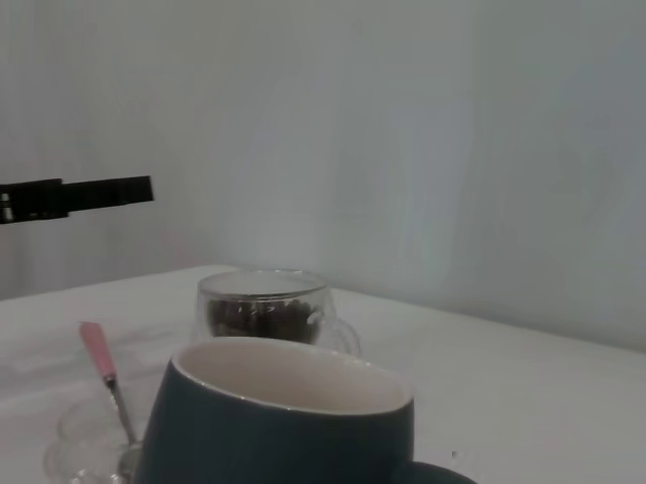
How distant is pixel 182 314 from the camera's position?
625 millimetres

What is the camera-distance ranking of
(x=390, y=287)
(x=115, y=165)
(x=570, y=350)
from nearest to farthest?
1. (x=570, y=350)
2. (x=390, y=287)
3. (x=115, y=165)

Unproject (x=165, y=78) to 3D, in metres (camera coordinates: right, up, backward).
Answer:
(-0.221, 0.222, -0.826)

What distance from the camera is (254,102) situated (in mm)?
726

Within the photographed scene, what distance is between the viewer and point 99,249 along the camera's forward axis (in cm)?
102.4

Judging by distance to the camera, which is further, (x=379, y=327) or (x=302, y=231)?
(x=302, y=231)

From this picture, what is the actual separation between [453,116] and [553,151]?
0.096 meters

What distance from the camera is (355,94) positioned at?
0.623m

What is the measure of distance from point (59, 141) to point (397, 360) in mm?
796

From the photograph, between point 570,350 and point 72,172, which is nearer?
point 570,350

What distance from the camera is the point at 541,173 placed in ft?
1.685

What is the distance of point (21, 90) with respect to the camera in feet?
3.536

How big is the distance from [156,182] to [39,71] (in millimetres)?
338

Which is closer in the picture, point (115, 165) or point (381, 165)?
point (381, 165)

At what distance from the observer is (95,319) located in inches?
24.23

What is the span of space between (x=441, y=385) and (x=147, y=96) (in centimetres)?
61.9

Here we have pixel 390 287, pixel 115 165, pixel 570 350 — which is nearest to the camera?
pixel 570 350

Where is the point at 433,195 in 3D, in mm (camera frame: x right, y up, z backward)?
(99, 46, -585)

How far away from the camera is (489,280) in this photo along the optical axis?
1.858 feet

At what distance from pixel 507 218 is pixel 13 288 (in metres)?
1.086

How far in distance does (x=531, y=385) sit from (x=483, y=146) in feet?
0.702

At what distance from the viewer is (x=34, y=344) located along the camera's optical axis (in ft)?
1.796

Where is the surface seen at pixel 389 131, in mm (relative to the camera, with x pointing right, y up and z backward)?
(59, 111, -605)
